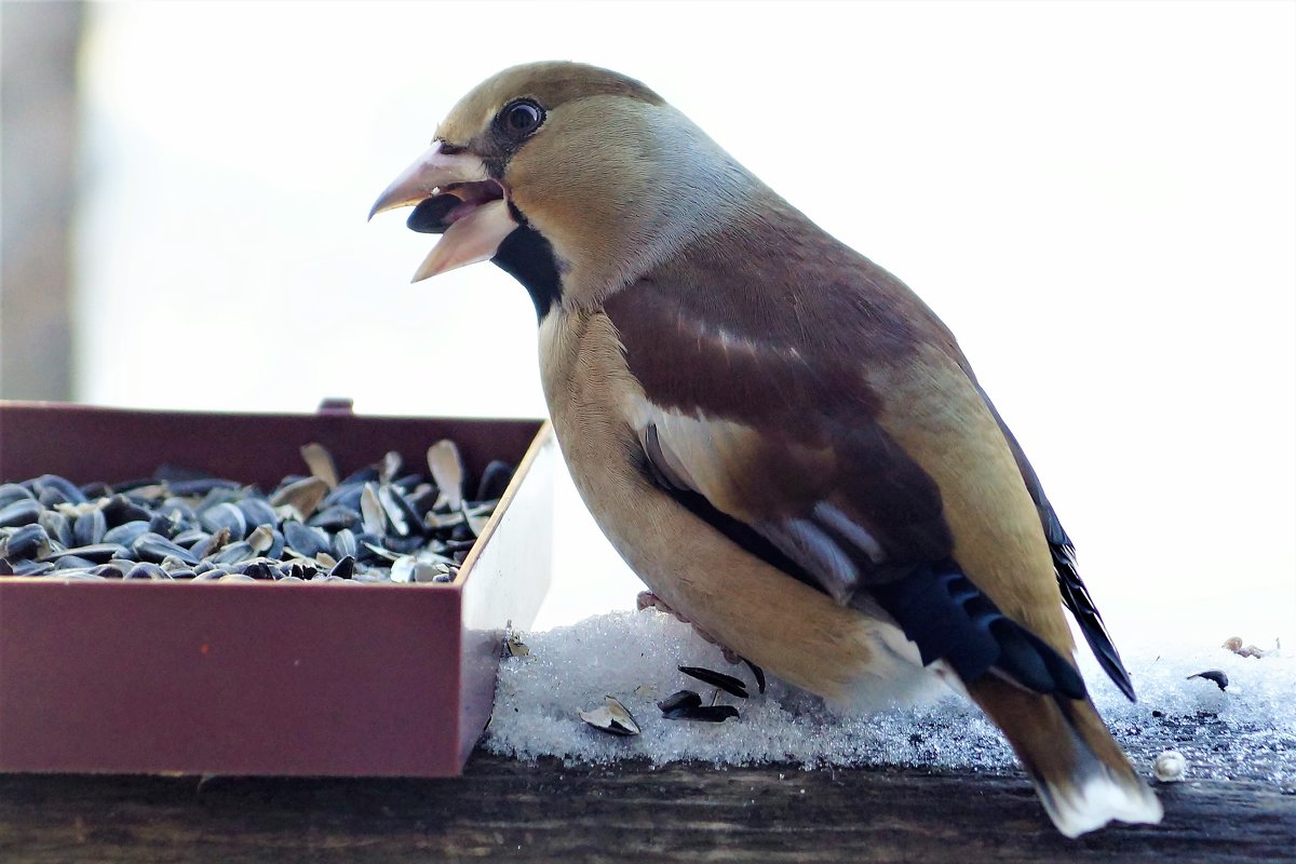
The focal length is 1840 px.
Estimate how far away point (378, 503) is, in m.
0.341
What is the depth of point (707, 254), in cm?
29.9
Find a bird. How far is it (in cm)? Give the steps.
Pixel: (771, 423)
Edges: (467, 93), (1153, 819)
Span in the image = √((1153 − 467)² + (819 − 93)²) = 999 px
Real span ≈ 15.2 cm
Depth = focal length × real span / span in the image = 1840 × 15.2 / 999 = 28.0 cm
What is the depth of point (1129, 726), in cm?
28.2
